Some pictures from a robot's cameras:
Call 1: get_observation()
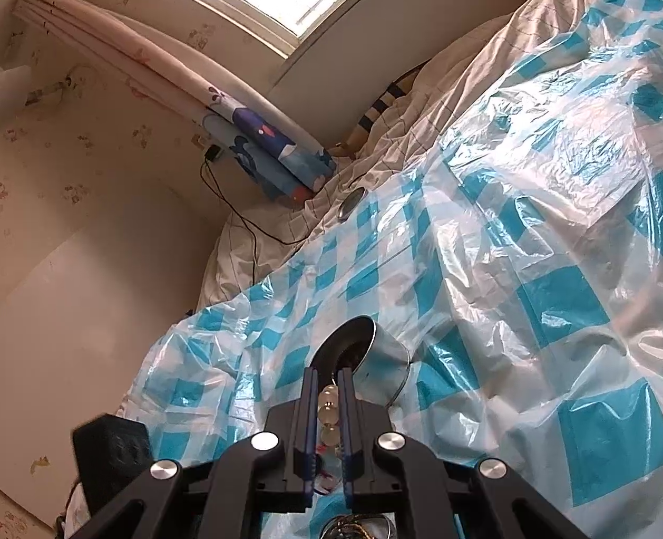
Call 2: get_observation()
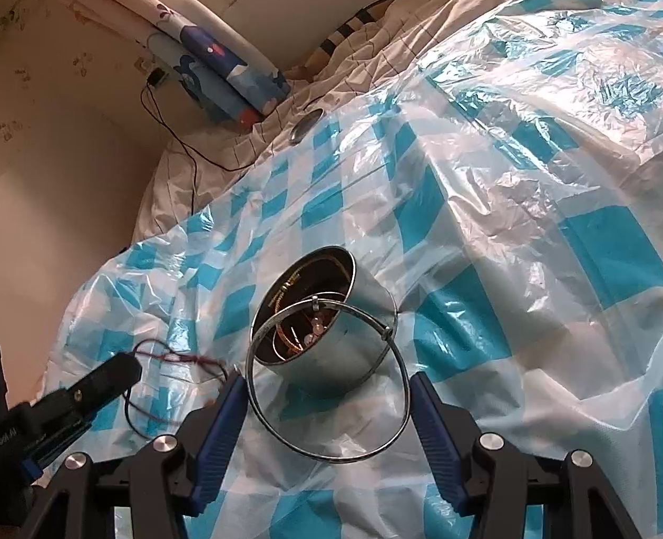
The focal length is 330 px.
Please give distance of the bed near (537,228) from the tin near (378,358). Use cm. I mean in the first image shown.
17.5 cm

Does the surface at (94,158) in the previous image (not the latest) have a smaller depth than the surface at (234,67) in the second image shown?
nope

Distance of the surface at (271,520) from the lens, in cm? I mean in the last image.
16.2 cm

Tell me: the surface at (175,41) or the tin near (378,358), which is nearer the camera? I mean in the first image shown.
the tin near (378,358)

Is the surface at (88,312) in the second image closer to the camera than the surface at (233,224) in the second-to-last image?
yep

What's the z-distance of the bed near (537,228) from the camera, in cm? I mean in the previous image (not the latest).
23.1 cm

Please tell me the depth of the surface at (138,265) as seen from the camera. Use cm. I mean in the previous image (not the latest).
101.3 cm

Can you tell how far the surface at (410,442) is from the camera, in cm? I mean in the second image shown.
14.6 cm

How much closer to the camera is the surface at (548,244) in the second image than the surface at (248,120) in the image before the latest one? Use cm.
77.5 cm

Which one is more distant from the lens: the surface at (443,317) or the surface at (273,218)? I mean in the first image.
the surface at (273,218)

